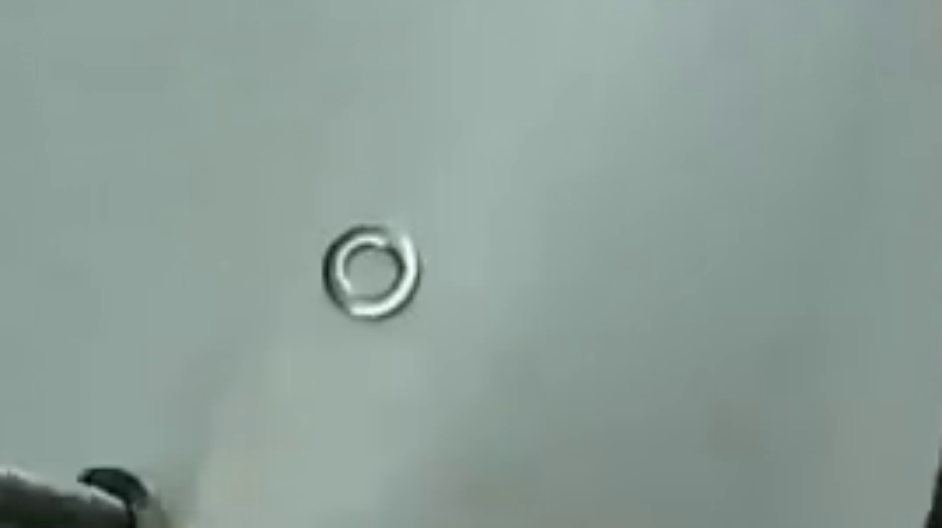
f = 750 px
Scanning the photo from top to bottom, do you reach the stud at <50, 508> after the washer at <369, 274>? Yes
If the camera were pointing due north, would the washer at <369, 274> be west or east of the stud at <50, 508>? East
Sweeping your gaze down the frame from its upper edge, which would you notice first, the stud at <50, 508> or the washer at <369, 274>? The washer
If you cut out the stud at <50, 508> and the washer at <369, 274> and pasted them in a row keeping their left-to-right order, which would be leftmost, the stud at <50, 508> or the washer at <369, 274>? The stud
